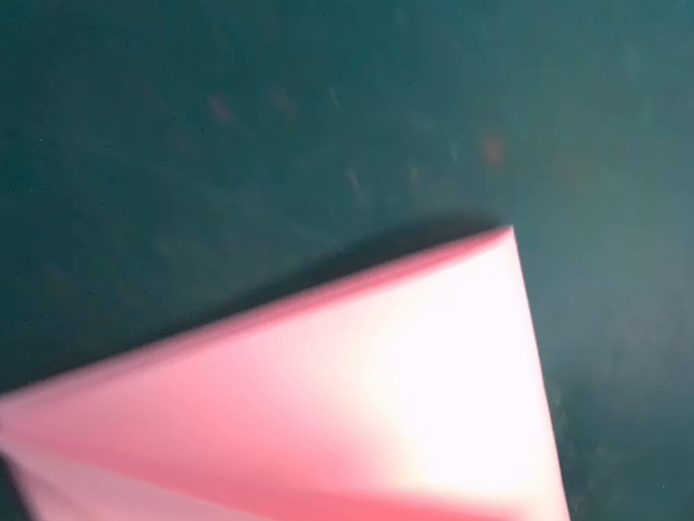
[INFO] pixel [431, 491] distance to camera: 124 millimeters.
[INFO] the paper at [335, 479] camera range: 117 millimeters.
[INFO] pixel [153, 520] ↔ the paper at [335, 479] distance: 31 millimeters.
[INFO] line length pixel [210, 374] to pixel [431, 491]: 51 millimeters.
